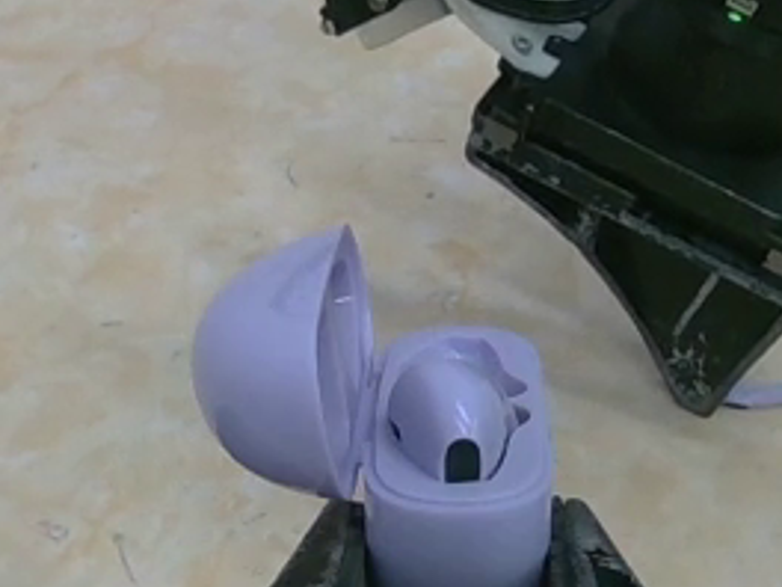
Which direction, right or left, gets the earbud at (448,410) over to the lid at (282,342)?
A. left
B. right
A
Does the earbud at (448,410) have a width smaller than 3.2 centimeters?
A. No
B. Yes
B
